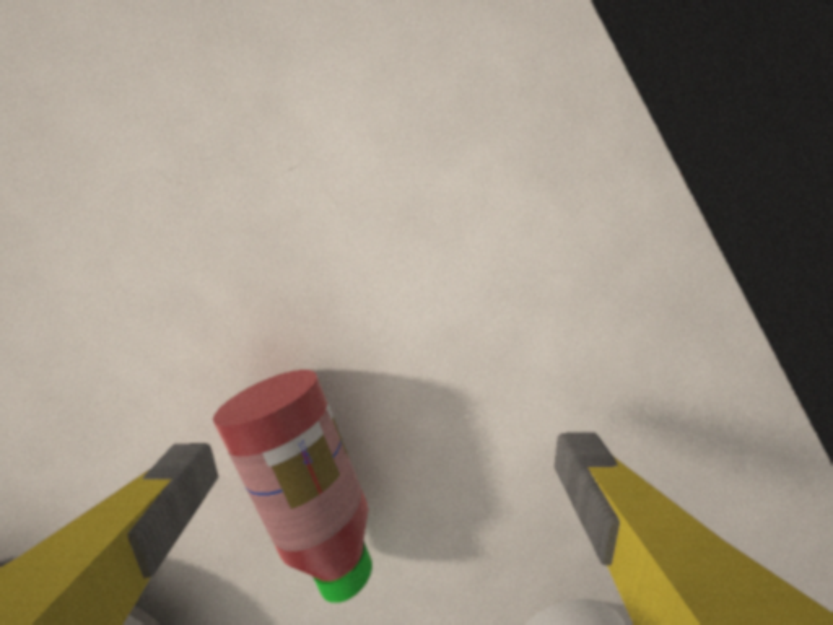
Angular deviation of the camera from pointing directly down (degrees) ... 15
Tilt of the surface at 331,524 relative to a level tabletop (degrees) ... 29
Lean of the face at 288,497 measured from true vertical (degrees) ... 88
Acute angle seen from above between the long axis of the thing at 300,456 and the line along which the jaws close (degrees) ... 76
